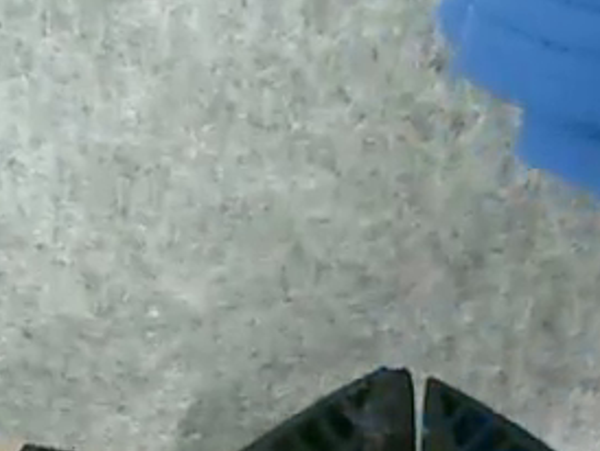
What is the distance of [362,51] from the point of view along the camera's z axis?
19.2 centimetres

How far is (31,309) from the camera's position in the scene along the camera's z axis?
0.789ft

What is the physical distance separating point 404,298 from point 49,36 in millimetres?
89

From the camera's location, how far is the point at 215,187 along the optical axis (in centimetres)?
21.3

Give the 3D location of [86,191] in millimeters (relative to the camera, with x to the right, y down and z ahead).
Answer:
(-44, -7, 222)

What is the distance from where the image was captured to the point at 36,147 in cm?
22.0

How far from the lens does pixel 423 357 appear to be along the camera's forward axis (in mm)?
223

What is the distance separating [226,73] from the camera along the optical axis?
201mm

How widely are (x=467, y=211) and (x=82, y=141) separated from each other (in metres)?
0.081

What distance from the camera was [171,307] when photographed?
0.754 ft

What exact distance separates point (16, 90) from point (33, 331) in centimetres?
5.9

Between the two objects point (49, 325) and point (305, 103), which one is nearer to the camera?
point (305, 103)

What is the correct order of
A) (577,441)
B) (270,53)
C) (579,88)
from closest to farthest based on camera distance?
(579,88), (270,53), (577,441)

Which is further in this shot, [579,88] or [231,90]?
[231,90]

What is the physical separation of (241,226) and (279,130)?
2.4 cm

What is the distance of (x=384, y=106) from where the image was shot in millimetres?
197

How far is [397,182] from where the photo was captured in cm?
20.4

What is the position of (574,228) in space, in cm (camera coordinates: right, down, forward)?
(5.7, 0.1, 19.9)

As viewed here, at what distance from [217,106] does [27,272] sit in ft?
0.209

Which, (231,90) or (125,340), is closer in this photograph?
(231,90)

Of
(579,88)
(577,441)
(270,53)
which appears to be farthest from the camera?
(577,441)

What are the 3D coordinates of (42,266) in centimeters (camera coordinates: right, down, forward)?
(-5.6, 0.9, 23.4)

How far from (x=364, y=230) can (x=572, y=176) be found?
0.071m
